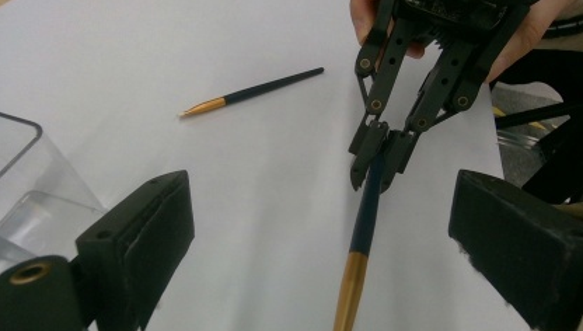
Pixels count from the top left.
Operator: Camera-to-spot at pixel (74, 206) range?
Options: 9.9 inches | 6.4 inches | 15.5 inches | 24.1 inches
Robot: 6.4 inches
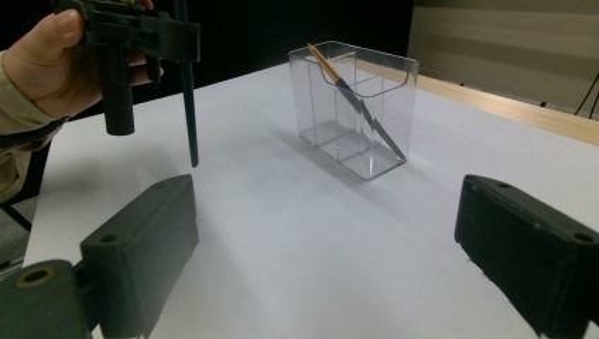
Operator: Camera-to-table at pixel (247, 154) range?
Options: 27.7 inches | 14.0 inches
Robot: 14.0 inches
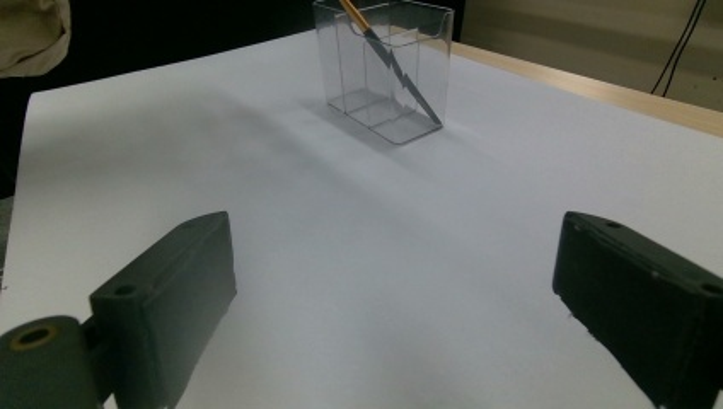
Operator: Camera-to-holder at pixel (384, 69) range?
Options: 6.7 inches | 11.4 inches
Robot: 11.4 inches
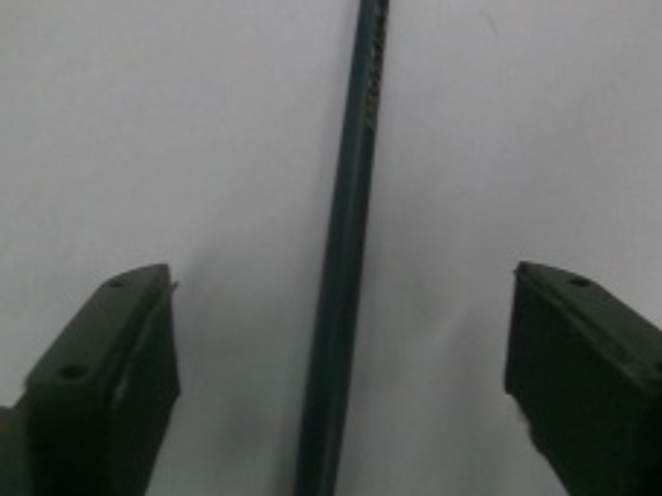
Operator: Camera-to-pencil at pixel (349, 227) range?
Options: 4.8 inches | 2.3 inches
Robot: 4.8 inches
